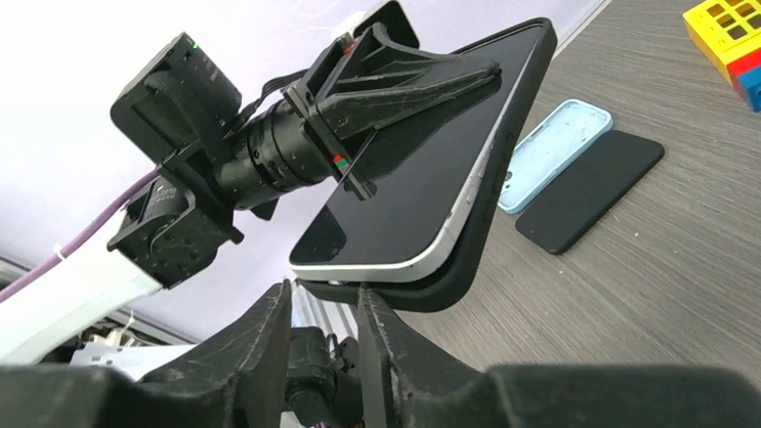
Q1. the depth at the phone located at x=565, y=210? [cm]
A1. 46.5 cm, roughly.

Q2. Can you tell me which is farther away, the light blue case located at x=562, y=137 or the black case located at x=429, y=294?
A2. That's the light blue case.

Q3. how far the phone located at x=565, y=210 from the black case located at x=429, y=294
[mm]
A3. Roughly 392 mm in a straight line.

